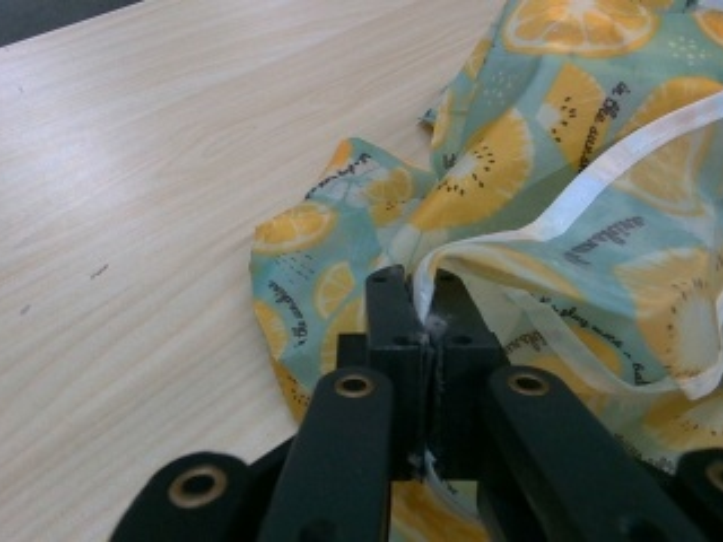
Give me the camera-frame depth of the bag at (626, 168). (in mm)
Roughly 133 mm.
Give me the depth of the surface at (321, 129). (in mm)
Roughly 293 mm.
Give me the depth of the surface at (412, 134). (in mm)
Roughly 293 mm.
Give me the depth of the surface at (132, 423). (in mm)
Roughly 191 mm.
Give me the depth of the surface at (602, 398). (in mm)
Roughly 136 mm.
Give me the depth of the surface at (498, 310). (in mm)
Roughly 130 mm.
